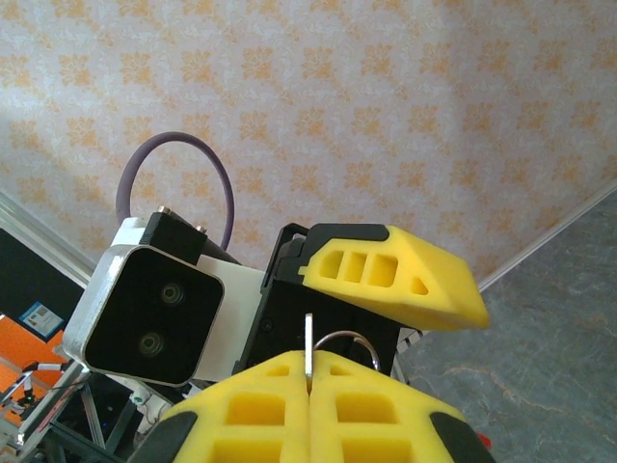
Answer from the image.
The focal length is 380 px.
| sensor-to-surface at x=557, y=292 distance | 21in |
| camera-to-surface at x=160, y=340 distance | 5in |
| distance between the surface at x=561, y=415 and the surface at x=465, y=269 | 17in |
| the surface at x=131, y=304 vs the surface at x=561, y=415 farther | The surface at x=561, y=415 |
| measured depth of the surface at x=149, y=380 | 5in |
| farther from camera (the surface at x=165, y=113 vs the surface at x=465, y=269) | The surface at x=165, y=113 |
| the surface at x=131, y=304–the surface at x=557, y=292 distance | 23in |
